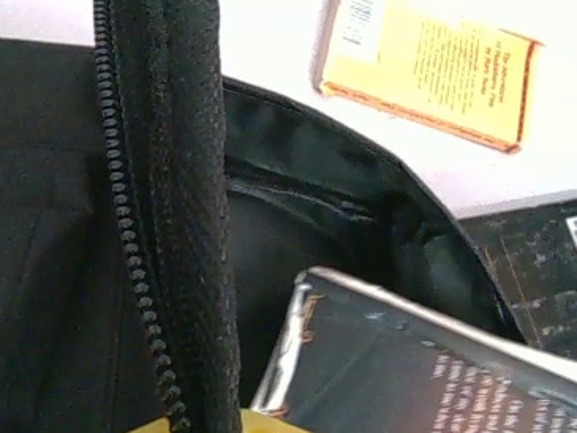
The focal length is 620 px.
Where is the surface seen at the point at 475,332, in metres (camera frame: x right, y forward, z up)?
(0.079, 0.279, -0.050)

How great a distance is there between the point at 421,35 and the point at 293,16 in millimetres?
103

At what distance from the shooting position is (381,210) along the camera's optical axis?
0.364 meters

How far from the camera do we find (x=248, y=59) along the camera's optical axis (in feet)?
1.563

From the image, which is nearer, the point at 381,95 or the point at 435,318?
the point at 435,318

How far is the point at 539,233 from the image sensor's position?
0.500 m

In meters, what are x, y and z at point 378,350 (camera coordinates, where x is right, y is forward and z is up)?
(0.039, 0.280, -0.058)

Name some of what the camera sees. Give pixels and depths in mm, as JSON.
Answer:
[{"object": "black book", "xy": [563, 274], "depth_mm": 494}]

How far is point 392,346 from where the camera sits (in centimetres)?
28.0

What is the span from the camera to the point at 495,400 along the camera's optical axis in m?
0.270

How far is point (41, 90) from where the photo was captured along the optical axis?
0.313m

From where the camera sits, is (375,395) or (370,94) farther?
(370,94)

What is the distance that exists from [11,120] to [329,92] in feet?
0.824

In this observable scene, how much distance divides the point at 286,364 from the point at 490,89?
33.2cm

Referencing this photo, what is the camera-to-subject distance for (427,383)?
10.80 inches

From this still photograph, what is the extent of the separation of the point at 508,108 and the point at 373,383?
320mm

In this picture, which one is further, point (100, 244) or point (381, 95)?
point (381, 95)

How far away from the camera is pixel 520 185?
521 millimetres
